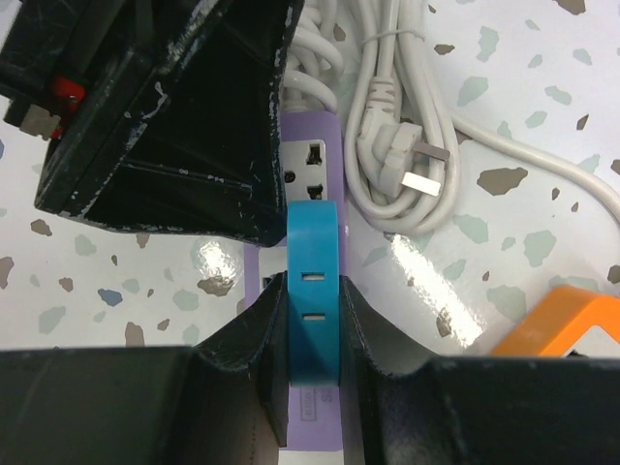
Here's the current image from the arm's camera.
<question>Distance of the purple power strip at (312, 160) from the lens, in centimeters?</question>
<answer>18.0 centimeters</answer>
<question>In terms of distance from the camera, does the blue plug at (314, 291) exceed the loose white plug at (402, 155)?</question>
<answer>No</answer>
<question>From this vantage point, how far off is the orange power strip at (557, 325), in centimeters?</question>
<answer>16.4 centimeters</answer>
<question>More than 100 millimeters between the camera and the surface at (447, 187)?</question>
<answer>Yes</answer>
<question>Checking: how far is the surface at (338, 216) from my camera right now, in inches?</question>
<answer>7.1 inches</answer>
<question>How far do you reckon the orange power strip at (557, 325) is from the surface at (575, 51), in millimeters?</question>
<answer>141 millimeters</answer>
